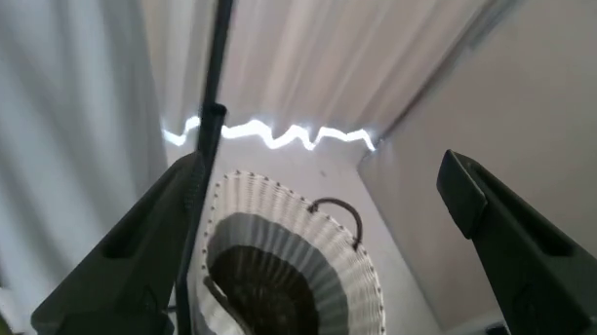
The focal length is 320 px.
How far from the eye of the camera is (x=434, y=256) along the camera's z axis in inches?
49.12

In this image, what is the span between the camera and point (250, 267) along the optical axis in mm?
1013

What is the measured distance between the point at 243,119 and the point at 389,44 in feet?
2.29

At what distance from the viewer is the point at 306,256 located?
0.91 metres

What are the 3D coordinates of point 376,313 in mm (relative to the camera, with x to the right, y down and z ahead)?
(166, 312, 671)

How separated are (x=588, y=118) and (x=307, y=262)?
2.894 feet

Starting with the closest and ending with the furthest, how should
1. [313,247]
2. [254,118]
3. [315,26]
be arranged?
[313,247] → [315,26] → [254,118]

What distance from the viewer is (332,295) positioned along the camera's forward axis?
85.9 centimetres

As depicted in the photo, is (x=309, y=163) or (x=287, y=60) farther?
(x=309, y=163)

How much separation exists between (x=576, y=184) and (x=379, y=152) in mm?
772

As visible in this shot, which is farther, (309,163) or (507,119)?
(309,163)

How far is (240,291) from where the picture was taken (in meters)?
1.03

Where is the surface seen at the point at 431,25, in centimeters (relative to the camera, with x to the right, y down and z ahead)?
(53.2, -56.8, 125.2)

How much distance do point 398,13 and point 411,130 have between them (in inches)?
19.01

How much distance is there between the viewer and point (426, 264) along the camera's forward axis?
127.7cm

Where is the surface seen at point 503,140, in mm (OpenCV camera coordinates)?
(688, -90, 1048)

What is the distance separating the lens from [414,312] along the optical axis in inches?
48.26

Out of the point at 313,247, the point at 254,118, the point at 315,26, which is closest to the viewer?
the point at 313,247

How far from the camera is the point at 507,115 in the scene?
1.04 m

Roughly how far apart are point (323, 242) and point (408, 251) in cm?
69.3

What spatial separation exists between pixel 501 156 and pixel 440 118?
0.29 m

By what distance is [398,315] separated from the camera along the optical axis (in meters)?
1.20

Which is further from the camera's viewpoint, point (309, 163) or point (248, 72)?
point (309, 163)
